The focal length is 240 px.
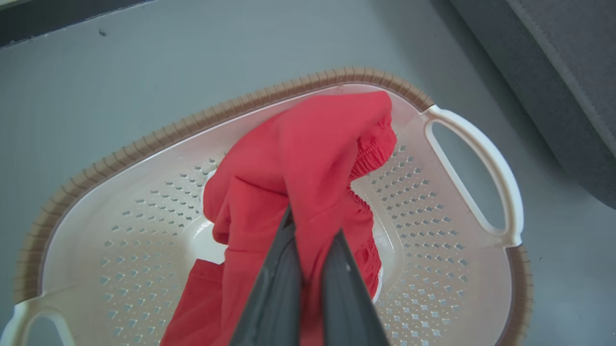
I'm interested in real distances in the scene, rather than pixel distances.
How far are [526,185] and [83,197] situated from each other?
0.562m

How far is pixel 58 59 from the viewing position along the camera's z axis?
0.293m

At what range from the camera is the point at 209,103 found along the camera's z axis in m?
0.318

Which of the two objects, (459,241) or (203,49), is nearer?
(459,241)

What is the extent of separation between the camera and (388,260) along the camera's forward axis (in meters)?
0.283

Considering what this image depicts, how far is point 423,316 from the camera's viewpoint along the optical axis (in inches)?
8.02

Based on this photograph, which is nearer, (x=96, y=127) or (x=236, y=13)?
(x=96, y=127)

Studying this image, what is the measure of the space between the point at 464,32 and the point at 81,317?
1.999 feet

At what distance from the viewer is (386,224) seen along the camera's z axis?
0.940 feet

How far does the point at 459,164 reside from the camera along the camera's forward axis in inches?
14.60

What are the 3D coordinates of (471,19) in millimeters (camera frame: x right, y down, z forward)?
(221, -225, 304)

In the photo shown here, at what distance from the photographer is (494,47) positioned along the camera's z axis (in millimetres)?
294

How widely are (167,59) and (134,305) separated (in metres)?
0.312

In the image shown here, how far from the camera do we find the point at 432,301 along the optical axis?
20.9 centimetres

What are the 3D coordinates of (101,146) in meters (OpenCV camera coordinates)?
(-0.265, -0.048, 0.285)

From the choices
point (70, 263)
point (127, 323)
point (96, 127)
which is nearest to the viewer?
point (70, 263)

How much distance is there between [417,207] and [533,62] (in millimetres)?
233
